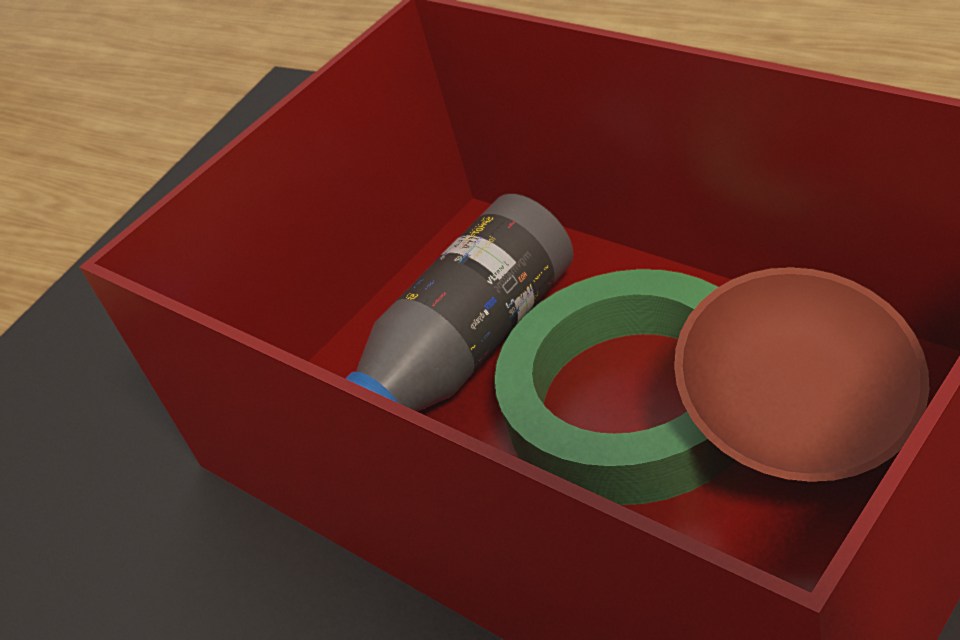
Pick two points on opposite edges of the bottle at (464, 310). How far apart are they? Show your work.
Actual size ≈ 4.4 cm
Edges: (424, 273), (499, 342)
Size in the image = √((499 - 424)² + (342 - 273)²) = 102 px
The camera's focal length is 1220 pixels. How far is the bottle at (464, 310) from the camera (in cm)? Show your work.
Distance = focal length · actual size / size in the image = 1220 · 4.4 / 102 = 52.6 cm
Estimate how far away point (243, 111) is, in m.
0.747
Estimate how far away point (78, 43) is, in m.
2.303
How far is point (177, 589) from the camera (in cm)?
49.3
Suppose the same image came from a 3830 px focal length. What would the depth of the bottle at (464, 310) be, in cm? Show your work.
Distance = focal length · actual size / size in the image = 3830 · 4.4 / 102 = 165.2 cm
